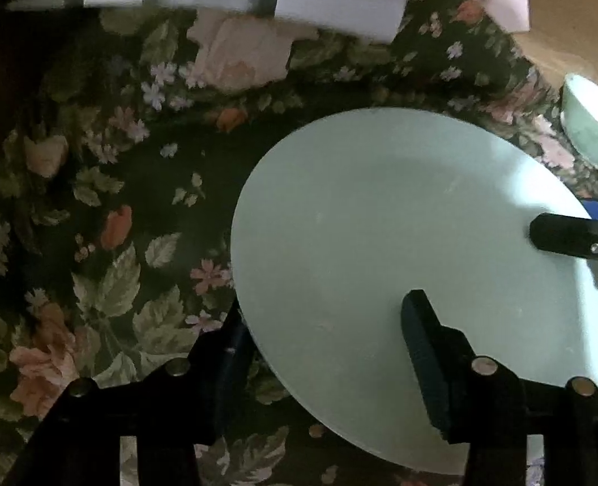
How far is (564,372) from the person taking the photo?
0.348 feet

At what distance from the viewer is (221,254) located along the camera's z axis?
5.96 inches

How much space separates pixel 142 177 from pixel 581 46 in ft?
1.395

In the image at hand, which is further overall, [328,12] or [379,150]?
[379,150]

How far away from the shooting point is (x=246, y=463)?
10.9 centimetres

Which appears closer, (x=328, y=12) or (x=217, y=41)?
(x=328, y=12)

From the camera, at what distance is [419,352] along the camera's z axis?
0.096 m

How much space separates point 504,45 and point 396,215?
15.1 cm

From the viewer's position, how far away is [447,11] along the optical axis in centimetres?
14.4

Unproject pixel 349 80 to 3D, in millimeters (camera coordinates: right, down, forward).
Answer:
(28, -92, 181)

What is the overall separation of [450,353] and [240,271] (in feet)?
0.232

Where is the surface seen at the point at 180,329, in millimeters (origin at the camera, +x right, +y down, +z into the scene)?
(-48, 35, 132)

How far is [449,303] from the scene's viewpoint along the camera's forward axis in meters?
0.132

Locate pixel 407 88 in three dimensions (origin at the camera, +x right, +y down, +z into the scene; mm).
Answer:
(71, -102, 207)

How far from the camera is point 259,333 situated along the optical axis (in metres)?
0.103

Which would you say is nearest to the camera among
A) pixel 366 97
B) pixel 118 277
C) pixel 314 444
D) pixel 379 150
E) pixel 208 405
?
pixel 208 405

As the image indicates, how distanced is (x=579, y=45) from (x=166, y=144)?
405 millimetres

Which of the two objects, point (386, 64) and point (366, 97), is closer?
point (386, 64)

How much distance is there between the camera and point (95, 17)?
0.117 meters

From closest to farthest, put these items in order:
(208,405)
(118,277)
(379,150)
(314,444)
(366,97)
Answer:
(208,405)
(314,444)
(118,277)
(379,150)
(366,97)

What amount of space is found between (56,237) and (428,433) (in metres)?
0.172

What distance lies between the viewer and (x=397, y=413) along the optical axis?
0.096m

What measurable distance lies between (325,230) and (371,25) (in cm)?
7.9
